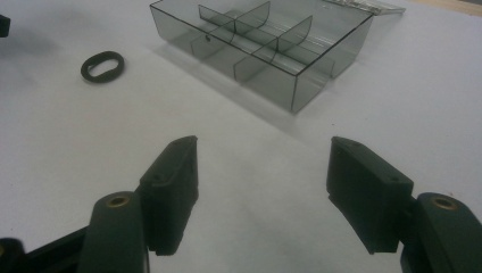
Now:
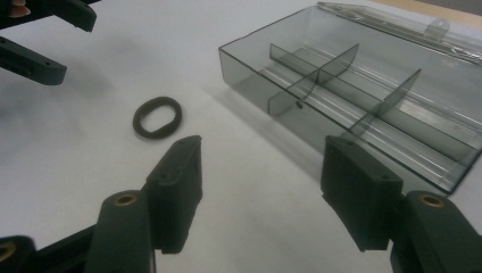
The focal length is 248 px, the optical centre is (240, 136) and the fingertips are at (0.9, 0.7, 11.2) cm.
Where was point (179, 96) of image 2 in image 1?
[121, 51]
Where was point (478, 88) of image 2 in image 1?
[347, 25]
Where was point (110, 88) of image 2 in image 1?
[57, 48]
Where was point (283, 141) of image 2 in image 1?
[207, 76]
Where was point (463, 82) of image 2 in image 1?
[338, 21]
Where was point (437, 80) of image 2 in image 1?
[323, 23]
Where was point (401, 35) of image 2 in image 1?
out of view
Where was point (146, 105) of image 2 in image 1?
[92, 58]
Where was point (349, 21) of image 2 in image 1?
out of view
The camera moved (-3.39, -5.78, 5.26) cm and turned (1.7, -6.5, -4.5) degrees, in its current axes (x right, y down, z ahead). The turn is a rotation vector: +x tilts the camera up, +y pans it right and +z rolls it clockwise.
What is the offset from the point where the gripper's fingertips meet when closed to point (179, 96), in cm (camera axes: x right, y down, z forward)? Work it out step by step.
Same point in image 1: (121, 51)
Lens distortion: small
Corrected for the turn = (121, 51) rotated by (-1.7, 6.5, 4.5) degrees = (161, 55)
Disparity in y = 55 - 96 = -41 px
Pixels from centre = 55 - 136 = -81 px
Depth = (focal length · move down - pixels from centre · move ahead) / disparity = (248 · (-5.78) - (-81) · 5.26) / (-41) = (-1433.44 - (-426.06)) / (-41) = -1007.38 / (-41) = 24.6 cm
Right of the camera = (x - centre x) · depth / focal length = (179 - 240) · 24.6 / 248 = -6.1 cm
Down from the camera = (y - centre y) · depth / focal length = (96 - 136) · 24.6 / 248 = -4.0 cm
Offset = (right, down, depth) - fingertips = (-6.1, -4.0, 24.6) - (0.9, 0.7, 11.2) = (-7.0, -4.7, 13.4) cm
Would closing now pinch that exact spot? no
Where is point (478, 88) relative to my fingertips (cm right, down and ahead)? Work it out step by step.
Same point in image 1: (347, 25)
Lens distortion: small
Corrected for the turn = (347, 25) rotated by (-1.7, 6.5, 4.5) degrees = (389, 38)
Disparity in x = 389 - 478 = -89 px
Pixels from centre = 389 - 240 = 149 px
Depth = (focal length · move right - pixels from centre · move ahead) / disparity = (248 · (-3.39) - 149 · 5.26) / (-89) = (-840.72 - 783.74) / (-89) = -1624.46 / (-89) = 18.3 cm
Right of the camera ≈ 17.7 cm
Down from the camera ≈ -3.6 cm
Offset = (right, down, depth) - fingertips = (17.7, -3.6, 18.3) - (0.9, 0.7, 11.2) = (16.8, -4.3, 7.1) cm
Would closing now pinch that exact spot? no
